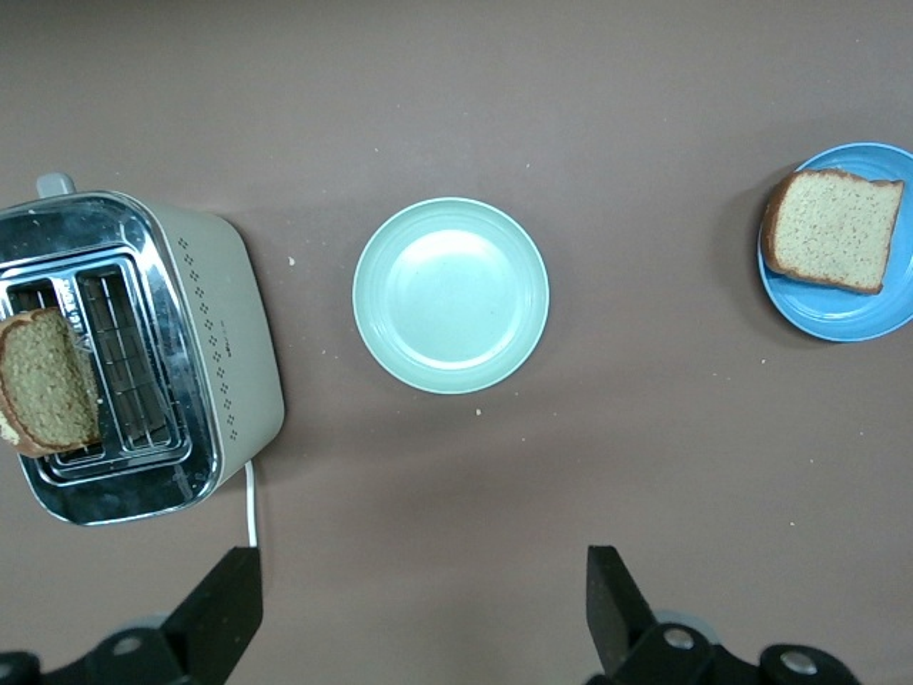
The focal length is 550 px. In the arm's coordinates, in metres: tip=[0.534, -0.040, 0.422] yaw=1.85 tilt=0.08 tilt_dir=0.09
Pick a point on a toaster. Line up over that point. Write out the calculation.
Toaster: at (150, 281)
Spot straight below the gripper: (457, 342)
Error right in the picture ≈ -0.219 m
Error up in the picture ≈ 0.075 m
Picture right, in the arm's axes = (cos(yaw), sin(yaw)) = (cos(1.85), sin(1.85)) = (-0.276, 0.961)
Picture up, in the arm's axes = (-sin(yaw), cos(yaw)) = (-0.961, -0.276)
Move = error right × picture right + error up × picture up = -0.219 × (-0.276, 0.961) + 0.075 × (-0.961, -0.276) = (-0.012, -0.231) m
New position = tip + move = (0.534, -0.040) + (-0.012, -0.231) = (0.522, -0.271) m
Length of the move = √((-0.012)² + (-0.231)²) = 0.231 m
Lined up before the move (within 0.02 m)? 0.231 ≥ 0.02, so no
